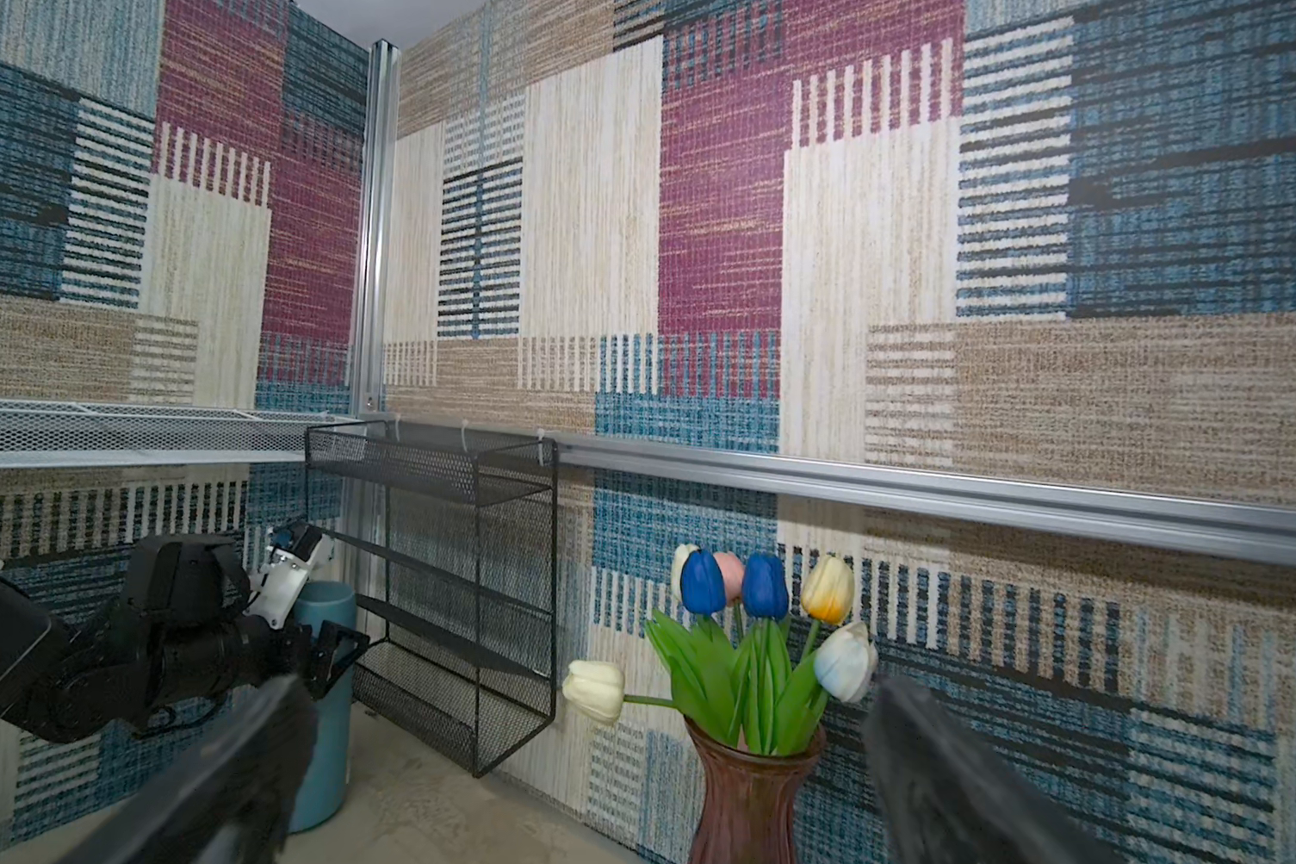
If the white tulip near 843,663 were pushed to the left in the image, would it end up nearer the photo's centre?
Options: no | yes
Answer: yes
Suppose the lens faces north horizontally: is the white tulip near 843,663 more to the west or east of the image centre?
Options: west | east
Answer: east
